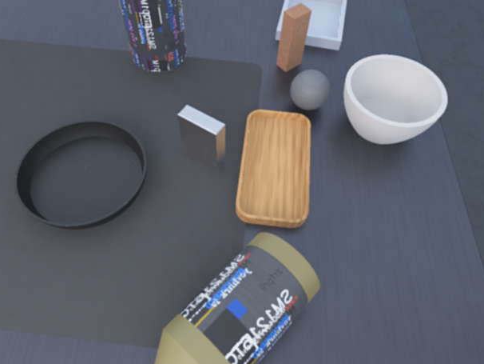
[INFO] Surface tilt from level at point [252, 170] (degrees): 0
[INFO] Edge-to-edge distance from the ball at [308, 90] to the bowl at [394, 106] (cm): 1.6
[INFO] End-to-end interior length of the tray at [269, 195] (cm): 12.8
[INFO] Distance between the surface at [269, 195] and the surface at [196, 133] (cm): 9.2
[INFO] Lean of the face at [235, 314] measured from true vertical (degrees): 85
